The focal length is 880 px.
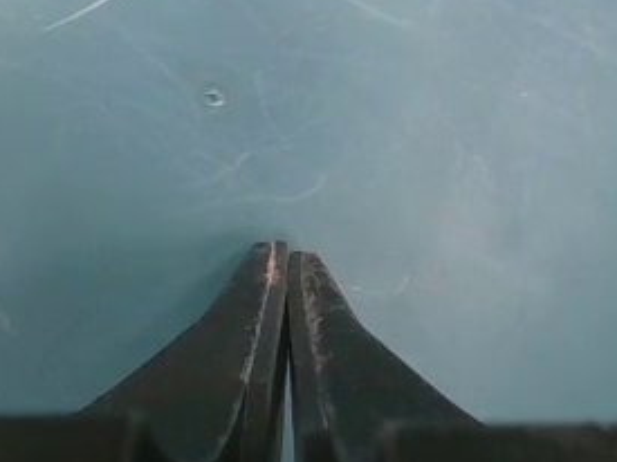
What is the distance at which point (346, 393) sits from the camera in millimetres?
85

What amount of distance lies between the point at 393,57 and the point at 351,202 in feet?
0.08

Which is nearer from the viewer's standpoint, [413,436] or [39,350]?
[413,436]

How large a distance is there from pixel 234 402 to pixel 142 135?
0.07 metres

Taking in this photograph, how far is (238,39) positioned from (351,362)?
66 mm

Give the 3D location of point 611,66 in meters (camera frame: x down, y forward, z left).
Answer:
(-0.030, 0.158, -0.055)

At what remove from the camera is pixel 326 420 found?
7.8cm

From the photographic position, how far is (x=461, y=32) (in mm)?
149

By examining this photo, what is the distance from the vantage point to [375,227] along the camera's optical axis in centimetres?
15.2

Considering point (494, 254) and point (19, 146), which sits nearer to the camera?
point (19, 146)

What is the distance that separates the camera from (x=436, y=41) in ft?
0.49

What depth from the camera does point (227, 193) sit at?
0.473 ft

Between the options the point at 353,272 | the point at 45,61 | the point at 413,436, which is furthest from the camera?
the point at 353,272

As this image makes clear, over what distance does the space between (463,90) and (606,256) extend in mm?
43

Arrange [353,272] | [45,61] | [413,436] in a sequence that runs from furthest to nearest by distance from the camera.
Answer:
1. [353,272]
2. [45,61]
3. [413,436]

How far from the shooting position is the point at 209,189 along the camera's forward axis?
143 mm

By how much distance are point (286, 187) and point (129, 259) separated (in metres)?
0.03

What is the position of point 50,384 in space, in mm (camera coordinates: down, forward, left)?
(24, 142, 41)

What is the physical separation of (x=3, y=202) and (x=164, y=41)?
0.116 ft

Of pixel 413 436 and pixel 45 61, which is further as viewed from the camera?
pixel 45 61

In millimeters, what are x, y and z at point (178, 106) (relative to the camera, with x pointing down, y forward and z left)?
(-20, 139, 21)

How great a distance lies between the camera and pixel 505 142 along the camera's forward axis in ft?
0.51

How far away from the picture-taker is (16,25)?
0.13m
